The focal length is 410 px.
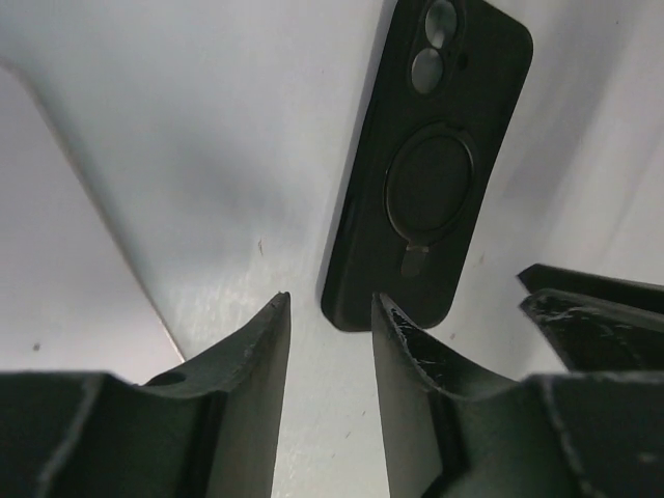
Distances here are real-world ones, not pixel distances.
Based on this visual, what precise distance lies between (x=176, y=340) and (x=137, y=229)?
0.04m

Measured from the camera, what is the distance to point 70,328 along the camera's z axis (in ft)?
0.42

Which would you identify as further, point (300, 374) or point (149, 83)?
point (300, 374)

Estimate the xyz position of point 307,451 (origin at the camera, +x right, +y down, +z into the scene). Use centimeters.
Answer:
(-1.3, 10.8, 21.3)

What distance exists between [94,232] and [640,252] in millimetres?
397

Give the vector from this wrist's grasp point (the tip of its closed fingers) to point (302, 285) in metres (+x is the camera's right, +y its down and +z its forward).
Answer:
(-0.011, -0.002, 0.024)

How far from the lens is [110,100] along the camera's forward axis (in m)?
0.11

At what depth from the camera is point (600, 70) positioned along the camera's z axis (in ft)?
0.73

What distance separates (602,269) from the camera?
1.019ft

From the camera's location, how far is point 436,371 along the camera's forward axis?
0.246ft

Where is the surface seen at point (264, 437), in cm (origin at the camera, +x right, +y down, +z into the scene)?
(-1.5, 4.3, 9.1)

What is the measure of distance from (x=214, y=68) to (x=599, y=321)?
16.3cm

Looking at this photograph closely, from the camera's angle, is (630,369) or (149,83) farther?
(630,369)

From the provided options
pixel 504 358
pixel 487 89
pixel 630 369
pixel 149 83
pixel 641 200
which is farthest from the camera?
pixel 641 200

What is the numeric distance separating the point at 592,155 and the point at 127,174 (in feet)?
0.86

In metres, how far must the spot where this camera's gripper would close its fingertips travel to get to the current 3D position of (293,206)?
0.04

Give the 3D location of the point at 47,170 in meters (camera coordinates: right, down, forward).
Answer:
(-0.076, -0.021, 0.107)

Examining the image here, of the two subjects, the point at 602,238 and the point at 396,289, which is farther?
the point at 602,238

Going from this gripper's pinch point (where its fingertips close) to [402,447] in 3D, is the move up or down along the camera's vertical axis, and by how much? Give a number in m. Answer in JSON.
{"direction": "down", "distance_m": 0.023}

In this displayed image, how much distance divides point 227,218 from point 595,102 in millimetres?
222

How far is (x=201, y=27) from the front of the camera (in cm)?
11.9

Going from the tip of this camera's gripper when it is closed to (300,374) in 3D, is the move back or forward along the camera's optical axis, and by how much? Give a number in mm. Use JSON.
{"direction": "forward", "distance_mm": 41}

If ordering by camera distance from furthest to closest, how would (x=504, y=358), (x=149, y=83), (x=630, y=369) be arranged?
(x=504, y=358) > (x=630, y=369) > (x=149, y=83)

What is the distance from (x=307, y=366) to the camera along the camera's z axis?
19.2 centimetres

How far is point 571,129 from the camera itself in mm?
227

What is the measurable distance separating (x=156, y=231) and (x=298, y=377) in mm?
98

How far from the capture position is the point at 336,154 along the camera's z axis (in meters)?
0.16
